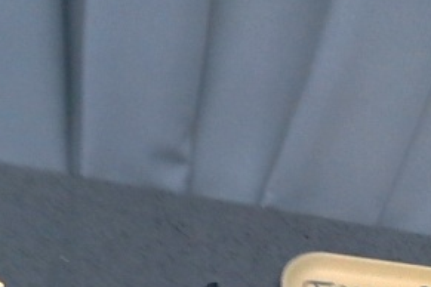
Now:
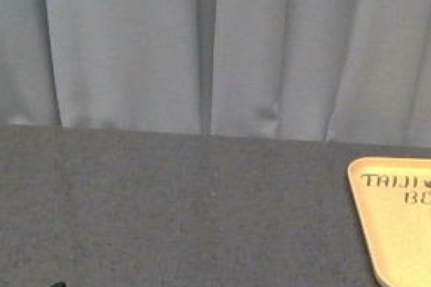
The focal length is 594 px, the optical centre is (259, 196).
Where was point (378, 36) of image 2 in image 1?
[359, 60]
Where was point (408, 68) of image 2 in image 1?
[400, 117]
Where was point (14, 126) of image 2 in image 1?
out of view
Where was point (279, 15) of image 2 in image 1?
[196, 3]
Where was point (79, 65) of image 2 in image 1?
out of view
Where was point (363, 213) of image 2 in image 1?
out of view
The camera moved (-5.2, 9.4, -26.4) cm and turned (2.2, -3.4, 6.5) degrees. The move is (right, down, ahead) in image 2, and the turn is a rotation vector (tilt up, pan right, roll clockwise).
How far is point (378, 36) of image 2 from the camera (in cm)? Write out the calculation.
Same point in image 1: (359, 60)
Lens distortion: small
Corrected for the turn = (359, 60) rotated by (-2.2, 3.4, -6.5) degrees = (380, 70)
Disparity in y = 70 − 36 = 34 px
Pixels from centre = 70 − 196 = -126 px
Depth = (focal length × move down − pixels from centre × move ahead) / disparity = (594 × 9.4 − (-126) × (-26.4)) / 34 = (5583.6 − 3326.4) / 34 = 2257.2 / 34 = 66.4 cm
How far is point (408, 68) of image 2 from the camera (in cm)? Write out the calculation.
Same point in image 1: (400, 117)
Lens distortion: small
Corrected for the turn = (400, 117) rotated by (-2.2, 3.4, -6.5) degrees = (428, 121)
Disparity in y = 121 − 68 = 53 px
Pixels from centre = 121 − 196 = -75 px
Depth = (focal length × move down − pixels from centre × move ahead) / disparity = (594 × 9.4 − (-75) × (-26.4)) / 53 = (5583.6 − 1980) / 53 = 3603.6 / 53 = 68.0 cm
